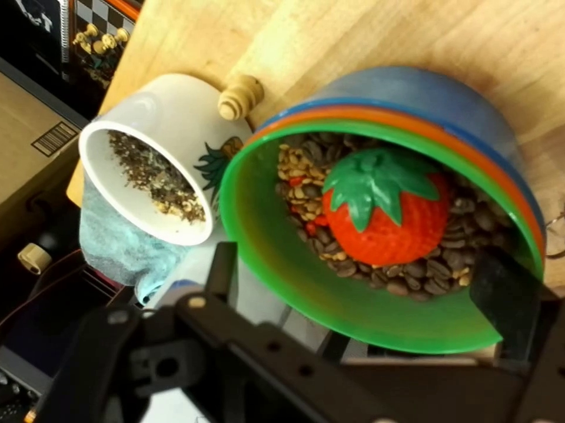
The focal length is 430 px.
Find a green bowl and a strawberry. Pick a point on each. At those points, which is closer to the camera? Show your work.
Green bowl: at (440, 326), depth ≈ 18.4 cm
Strawberry: at (385, 206), depth ≈ 14.4 cm
Depths: 14.4 < 18.4
Answer: strawberry
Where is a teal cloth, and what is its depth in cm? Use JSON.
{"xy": [134, 257], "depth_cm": 37.4}
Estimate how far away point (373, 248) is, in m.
0.15
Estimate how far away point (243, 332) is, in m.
0.09
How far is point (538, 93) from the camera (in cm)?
15.4
